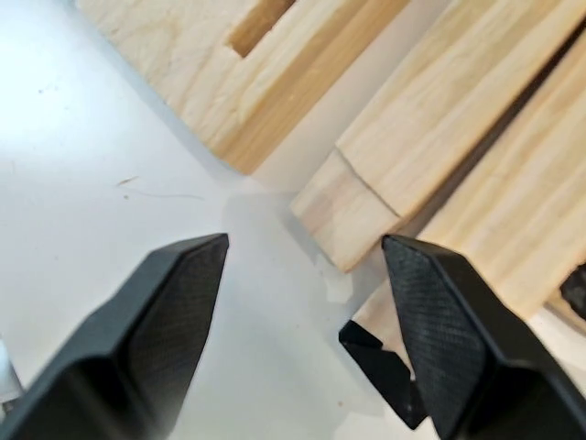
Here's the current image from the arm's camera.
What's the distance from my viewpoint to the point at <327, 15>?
Roughly 10.1 centimeters from the viewpoint.

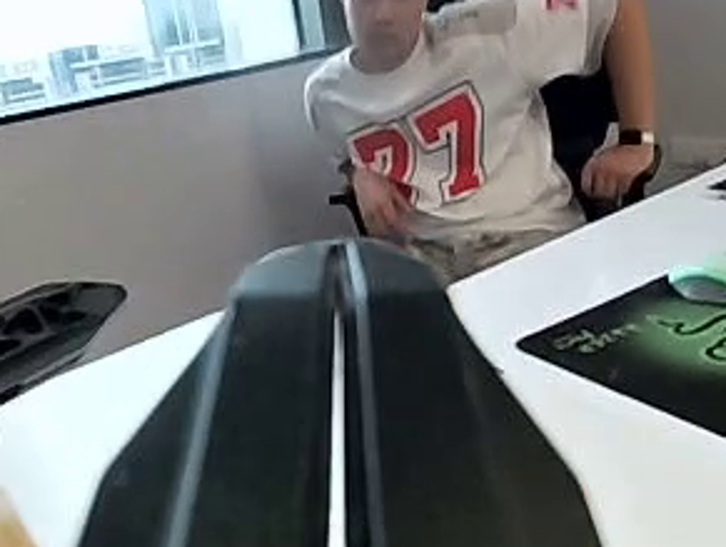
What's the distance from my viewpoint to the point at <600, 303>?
Roughly 77.6 centimeters from the viewpoint.

